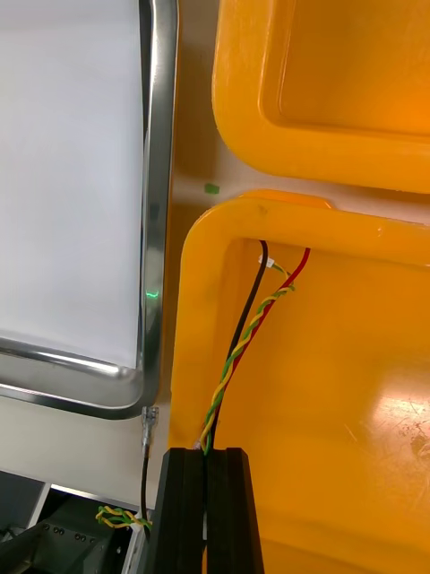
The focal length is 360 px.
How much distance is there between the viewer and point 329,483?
25.4 cm

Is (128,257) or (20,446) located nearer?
(128,257)

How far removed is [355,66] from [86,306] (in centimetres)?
20.0

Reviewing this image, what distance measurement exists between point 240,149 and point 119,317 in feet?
0.490

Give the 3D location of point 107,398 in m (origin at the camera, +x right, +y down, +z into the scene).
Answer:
(-0.066, 0.074, 0.232)

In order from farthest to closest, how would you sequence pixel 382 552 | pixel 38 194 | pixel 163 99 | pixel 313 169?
pixel 382 552 → pixel 38 194 → pixel 163 99 → pixel 313 169

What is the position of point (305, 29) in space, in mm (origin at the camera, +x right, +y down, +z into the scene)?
(43, -114, 155)

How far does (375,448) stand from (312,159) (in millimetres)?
207

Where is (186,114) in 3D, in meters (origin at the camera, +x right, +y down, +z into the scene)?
(-0.011, -0.088, 0.180)

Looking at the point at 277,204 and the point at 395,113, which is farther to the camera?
the point at 395,113

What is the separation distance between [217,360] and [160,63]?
13.4 centimetres

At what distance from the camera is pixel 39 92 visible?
186mm

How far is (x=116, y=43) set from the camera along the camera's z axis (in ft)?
0.556

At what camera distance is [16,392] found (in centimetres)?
23.7

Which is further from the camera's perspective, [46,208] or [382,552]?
[382,552]

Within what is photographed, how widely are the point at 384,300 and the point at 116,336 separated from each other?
167 millimetres

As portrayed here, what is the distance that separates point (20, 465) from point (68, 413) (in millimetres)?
94

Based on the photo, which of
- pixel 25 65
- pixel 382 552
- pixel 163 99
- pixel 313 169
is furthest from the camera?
pixel 382 552

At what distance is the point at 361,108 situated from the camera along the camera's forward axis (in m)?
0.162

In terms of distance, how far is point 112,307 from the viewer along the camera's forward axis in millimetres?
231

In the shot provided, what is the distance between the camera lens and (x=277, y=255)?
0.197m

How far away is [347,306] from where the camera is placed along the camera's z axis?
0.655 feet

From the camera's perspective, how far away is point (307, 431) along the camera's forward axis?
239 mm
